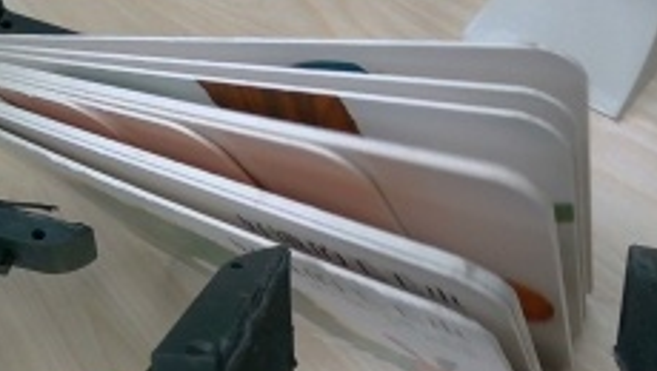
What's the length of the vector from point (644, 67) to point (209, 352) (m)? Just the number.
0.212
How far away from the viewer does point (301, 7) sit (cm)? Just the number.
33.4
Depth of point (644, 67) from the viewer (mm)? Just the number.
225
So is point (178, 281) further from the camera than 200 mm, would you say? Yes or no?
Yes.
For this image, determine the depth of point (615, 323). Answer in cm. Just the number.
19.9
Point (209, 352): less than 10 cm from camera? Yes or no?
Yes.
